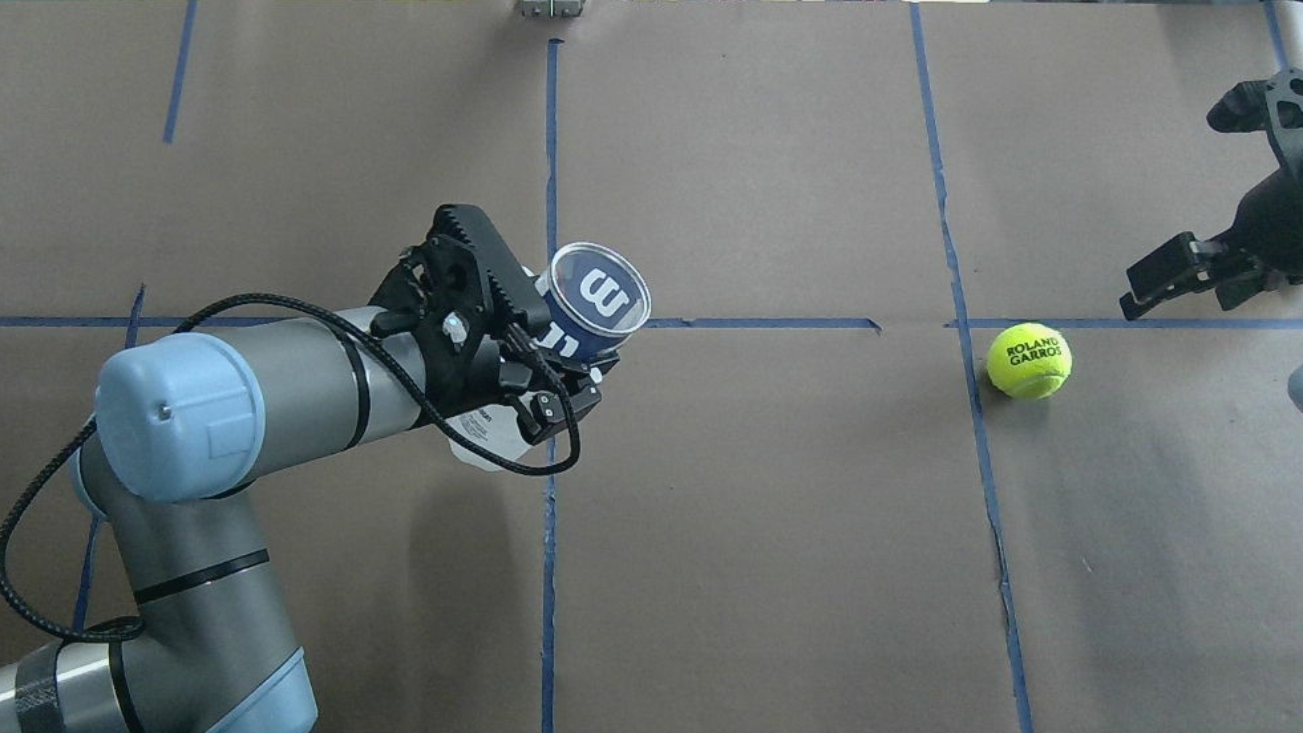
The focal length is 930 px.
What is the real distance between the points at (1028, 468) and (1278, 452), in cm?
23.2
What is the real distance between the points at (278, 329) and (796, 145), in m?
0.680
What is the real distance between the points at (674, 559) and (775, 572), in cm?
8.9
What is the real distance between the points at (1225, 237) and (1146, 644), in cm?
34.5
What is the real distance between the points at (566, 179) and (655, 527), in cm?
37.6
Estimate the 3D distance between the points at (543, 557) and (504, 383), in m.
0.280
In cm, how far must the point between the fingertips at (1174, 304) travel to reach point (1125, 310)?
5.7
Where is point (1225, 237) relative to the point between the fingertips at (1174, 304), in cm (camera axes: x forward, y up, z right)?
-10.1, 3.5, -2.9
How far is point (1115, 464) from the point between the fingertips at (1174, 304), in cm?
15.6
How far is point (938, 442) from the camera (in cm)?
85.7
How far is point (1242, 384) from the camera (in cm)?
88.0
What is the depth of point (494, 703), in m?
0.771
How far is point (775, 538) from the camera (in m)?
0.822
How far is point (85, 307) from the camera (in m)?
0.898
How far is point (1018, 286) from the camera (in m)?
0.915
